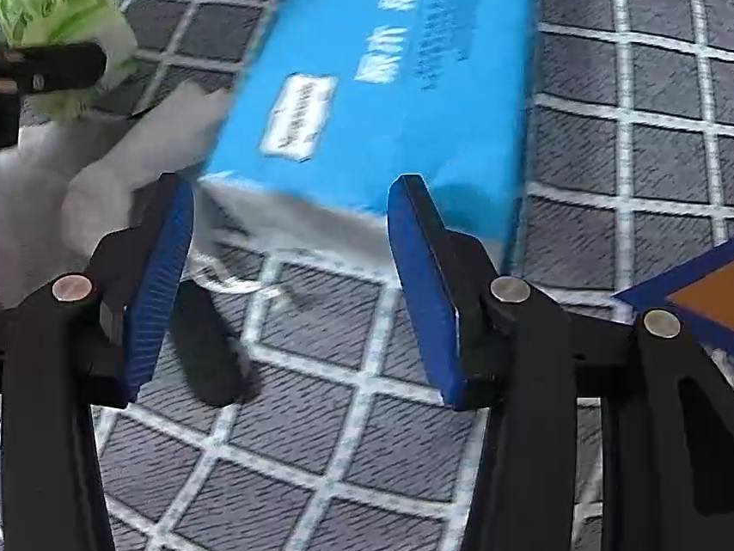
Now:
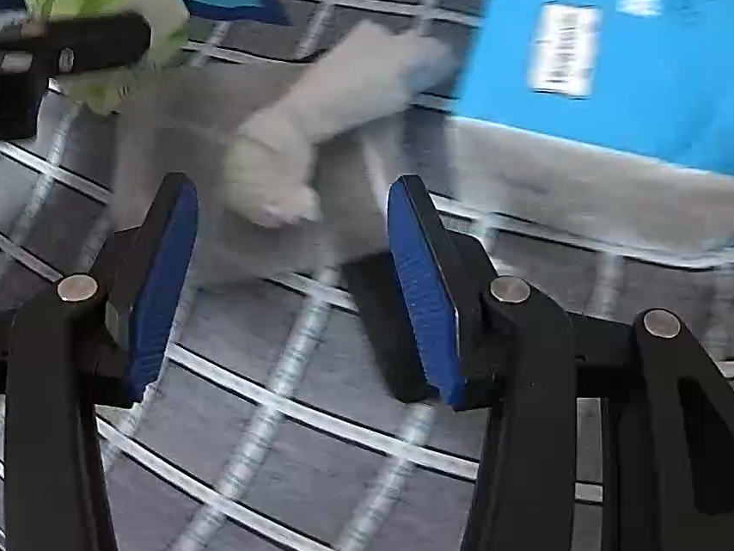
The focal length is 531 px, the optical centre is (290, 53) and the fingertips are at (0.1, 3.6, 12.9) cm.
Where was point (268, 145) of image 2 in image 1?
[94, 194]
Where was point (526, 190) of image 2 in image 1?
[287, 234]
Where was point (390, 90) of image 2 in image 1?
[196, 143]
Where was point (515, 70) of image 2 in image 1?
[254, 137]
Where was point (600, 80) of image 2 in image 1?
[324, 144]
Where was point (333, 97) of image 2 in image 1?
[150, 150]
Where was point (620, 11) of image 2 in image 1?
[358, 79]
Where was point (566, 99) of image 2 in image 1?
[292, 162]
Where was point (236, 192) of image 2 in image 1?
[70, 232]
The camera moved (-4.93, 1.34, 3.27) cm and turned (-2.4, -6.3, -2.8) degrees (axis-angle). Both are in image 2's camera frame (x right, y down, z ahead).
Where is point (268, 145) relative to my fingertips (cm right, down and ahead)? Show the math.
Same point in image 1: (94, 194)
Lens distortion: too large to triangulate
Depth by eye ≈ 16.1 cm
Right of the camera = (x - centre x) * depth / focal length = (268 - 290) * 16.1 / 531 = -0.7 cm
Down from the camera = (y - centre y) * depth / focal length = (145 - 53) * 16.1 / 531 = 2.8 cm
From the fingertips = (right, down, depth) - fingertips = (-0.7, 2.8, 16.1) - (0.1, 3.6, 12.9) = (-0.8, -0.8, 3.2) cm
If I closed now, would that point be between the fingertips? no
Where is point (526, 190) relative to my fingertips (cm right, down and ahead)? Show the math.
Same point in image 1: (287, 234)
Lens distortion: too large to triangulate
Depth by eye ≈ 13.3 cm
Right of the camera ≈ 6.5 cm
Down from the camera ≈ 3.8 cm
From the fingertips = (right, down, depth) - fingertips = (6.5, 3.8, 13.3) - (0.1, 3.6, 12.9) = (6.4, 0.2, 0.4) cm
If I closed now, would that point be between the fingertips? no
